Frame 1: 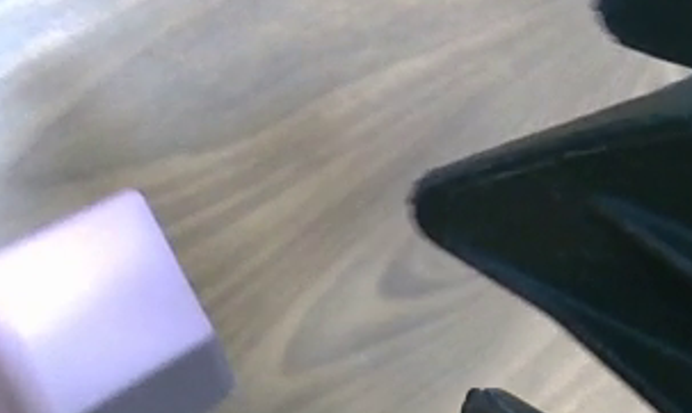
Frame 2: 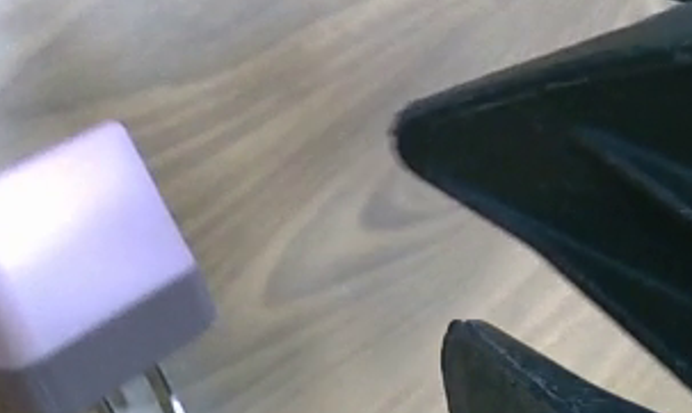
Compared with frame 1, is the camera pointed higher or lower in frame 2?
lower
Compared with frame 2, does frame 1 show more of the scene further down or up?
up
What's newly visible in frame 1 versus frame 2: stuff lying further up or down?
up
